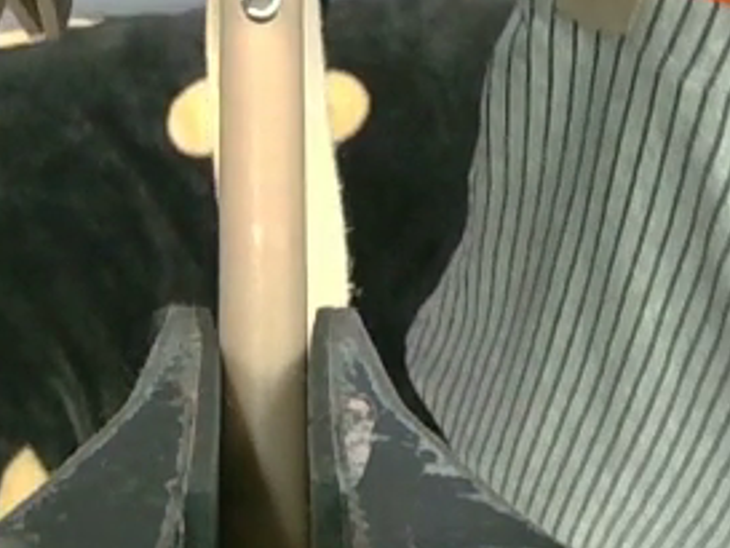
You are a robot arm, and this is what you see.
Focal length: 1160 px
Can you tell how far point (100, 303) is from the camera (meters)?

Roughly 0.538 meters from the viewpoint.

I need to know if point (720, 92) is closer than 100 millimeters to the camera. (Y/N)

N

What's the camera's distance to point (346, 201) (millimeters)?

562 millimeters from the camera.

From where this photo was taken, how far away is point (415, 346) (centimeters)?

46.1 centimeters, roughly.

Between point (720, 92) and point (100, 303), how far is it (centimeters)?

roughly 33.9 centimeters

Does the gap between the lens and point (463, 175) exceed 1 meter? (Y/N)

N

